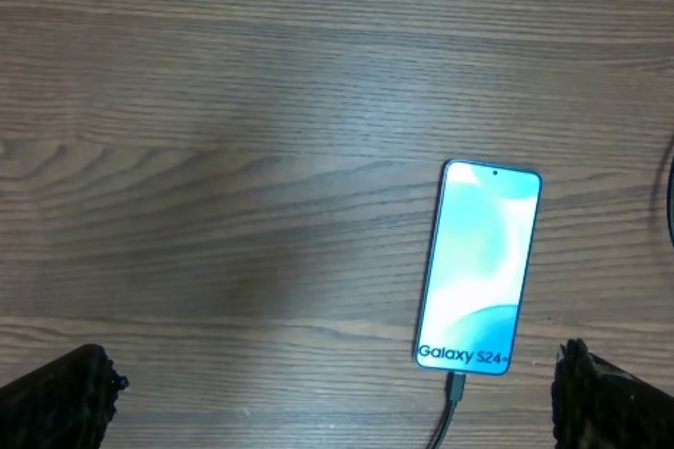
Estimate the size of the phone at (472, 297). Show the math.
Actual size ≈ 15.7 cm
Endpoints: (460, 372), (494, 166)
Size in the image = √((494 - 460)² + (372 - 166)²) = 209 px
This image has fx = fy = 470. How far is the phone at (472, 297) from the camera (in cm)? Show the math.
Distance = focal length × actual size / size in the image = 470 × 15.7 / 209 = 35.3 cm
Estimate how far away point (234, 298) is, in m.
0.341
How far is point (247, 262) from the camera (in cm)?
33.9
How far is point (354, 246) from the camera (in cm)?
34.6
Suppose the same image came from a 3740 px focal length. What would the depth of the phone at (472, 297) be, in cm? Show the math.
Distance = focal length × actual size / size in the image = 3740 × 15.7 / 209 = 280.9 cm
